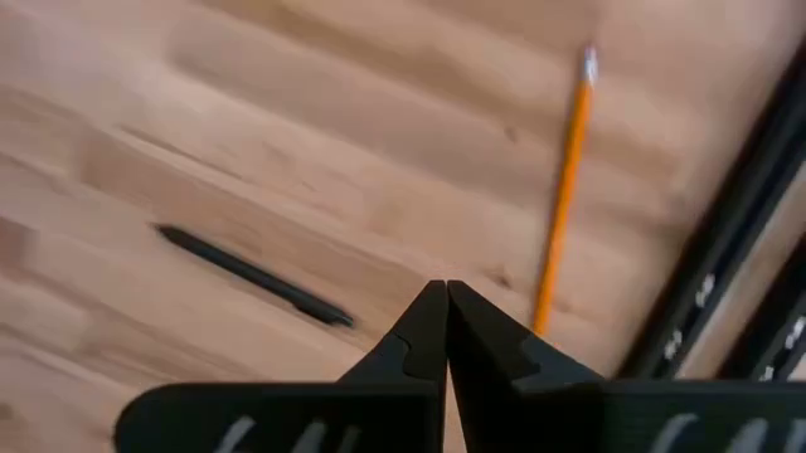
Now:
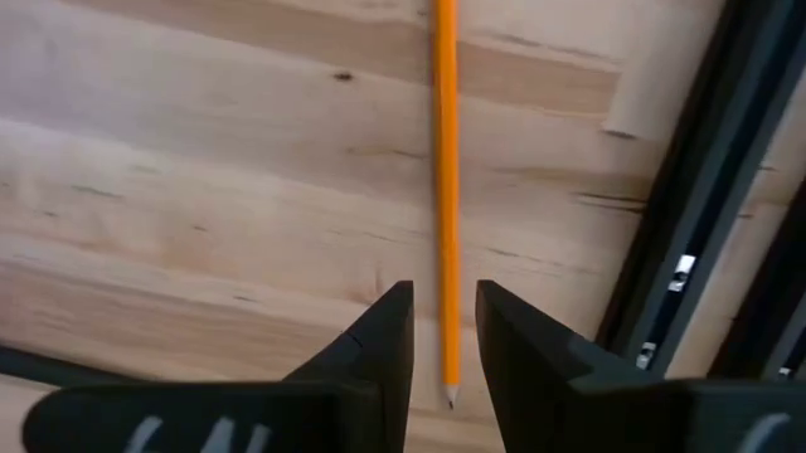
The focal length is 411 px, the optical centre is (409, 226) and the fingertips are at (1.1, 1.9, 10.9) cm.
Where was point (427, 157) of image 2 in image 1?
[549, 194]
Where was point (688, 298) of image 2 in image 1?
[704, 314]
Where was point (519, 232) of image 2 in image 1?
[599, 247]
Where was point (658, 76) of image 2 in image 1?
[705, 162]
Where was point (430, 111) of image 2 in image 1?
[556, 168]
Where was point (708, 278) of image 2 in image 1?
[719, 303]
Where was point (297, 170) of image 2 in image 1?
[464, 183]
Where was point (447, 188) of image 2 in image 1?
[560, 216]
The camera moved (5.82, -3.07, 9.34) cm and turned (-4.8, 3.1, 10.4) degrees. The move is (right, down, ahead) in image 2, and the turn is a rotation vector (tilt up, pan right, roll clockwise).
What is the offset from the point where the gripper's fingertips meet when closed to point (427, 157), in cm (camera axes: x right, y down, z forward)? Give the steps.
In image 1: (549, 194)
Lens distortion: small
Corrected for the turn = (549, 194) rotated by (4.8, -3.1, -10.4) degrees = (515, 137)
Parallax in x = 515 - 427 = 88 px
Pixels from centre = 515 - 409 = 106 px
Depth = (focal length × move right - pixels from centre × move ahead) / parallax = (411 × 5.82 - 106 × 9.34) / 88 = (2392.02 - 990.04) / 88 = 1401.98 / 88 = 15.9 cm
Right of the camera = (x - centre x) × depth / focal length = (427 - 409) × 15.9 / 411 = 0.7 cm
Down from the camera = (y - centre y) × depth / focal length = (157 - 226) × 15.9 / 411 = -2.7 cm
Offset = (right, down, depth) - fingertips = (0.7, -2.7, 15.9) - (1.1, 1.9, 10.9) = (-0.4, -4.6, 5.0) cm
Between the fingers? no
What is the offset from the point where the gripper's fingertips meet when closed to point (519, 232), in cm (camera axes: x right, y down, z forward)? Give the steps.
In image 1: (599, 247)
Lens distortion: small
Corrected for the turn = (599, 247) rotated by (4.8, -3.1, -10.4) degrees = (571, 181)
Parallax in x = 571 - 519 = 52 px
Pixels from centre = 571 - 409 = 162 px
Depth = (focal length × move right - pixels from centre × move ahead) / parallax = (411 × 5.82 - 162 × 9.34) / 52 = (2392.02 - 1513.08) / 52 = 878.94 / 52 = 16.9 cm
Right of the camera = (x - centre x) × depth / focal length = (519 - 409) × 16.9 / 411 = 4.5 cm
Down from the camera = (y - centre y) × depth / focal length = (232 - 226) × 16.9 / 411 = 0.2 cm
Offset = (right, down, depth) - fingertips = (4.5, 0.2, 16.9) - (1.1, 1.9, 10.9) = (3.4, -1.7, 6.0) cm
Between the fingers? no
